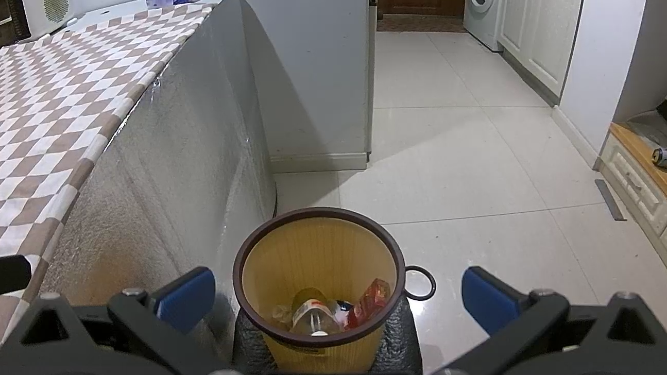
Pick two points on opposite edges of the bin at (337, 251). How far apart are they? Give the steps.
Actual size ≈ 23.3 cm
Edges: (235, 290), (404, 290)
Apparent size = 404 - 235 = 169 px
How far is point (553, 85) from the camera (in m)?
1.826
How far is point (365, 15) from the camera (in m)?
1.153
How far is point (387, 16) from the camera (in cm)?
311.0
